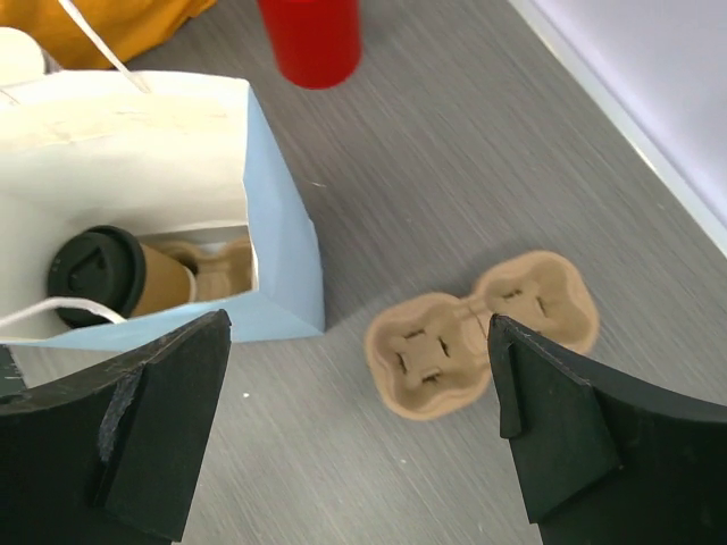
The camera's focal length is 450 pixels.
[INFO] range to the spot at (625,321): 0.467 meters
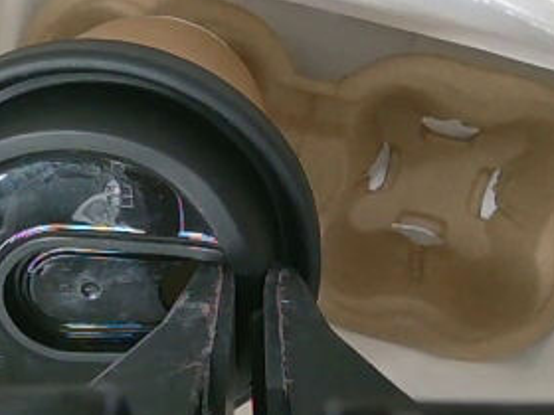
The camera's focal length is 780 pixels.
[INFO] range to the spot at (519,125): 0.302 meters
